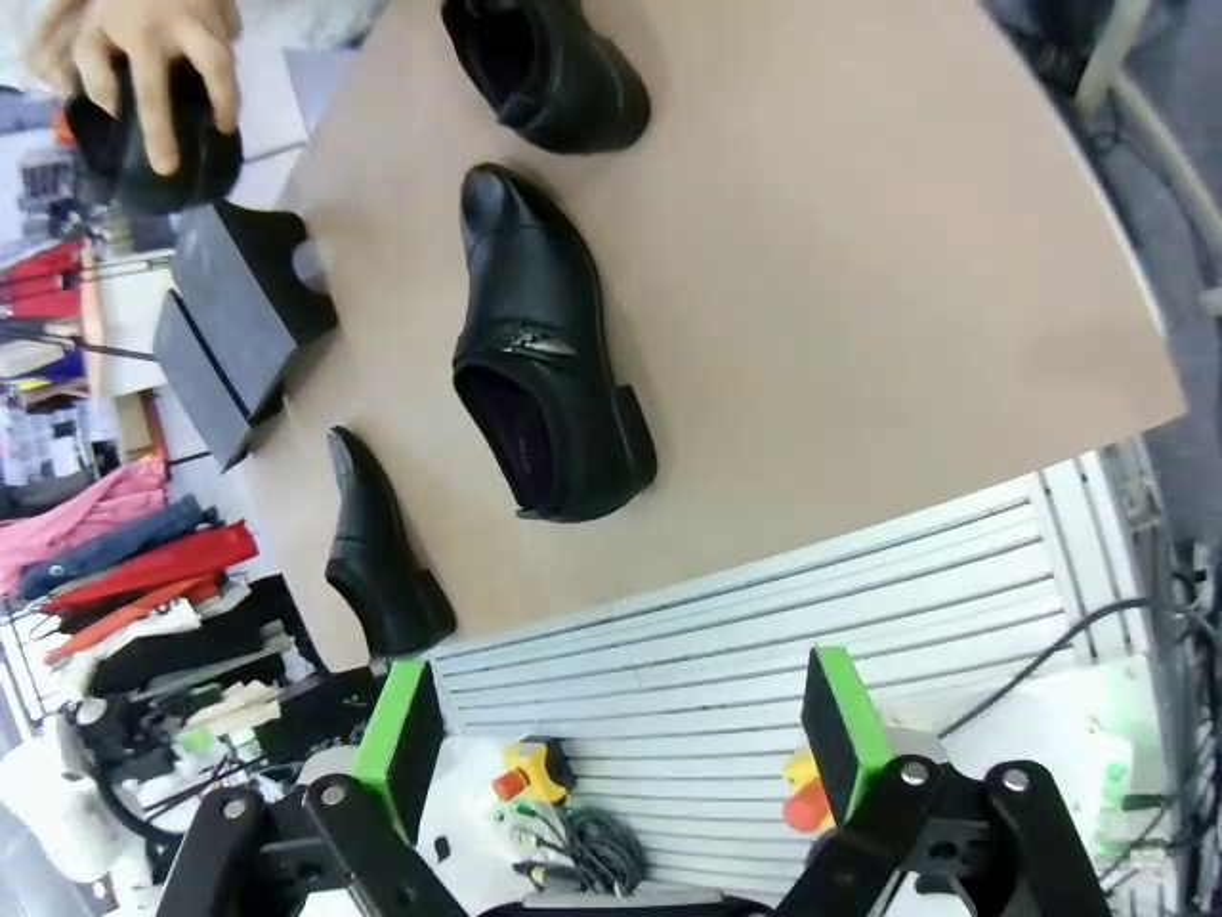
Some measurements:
I'm about to grab the black shoe at (566, 430). How wide is it? (in cm) No need to be exact. Format: JSON
=> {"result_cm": 10}
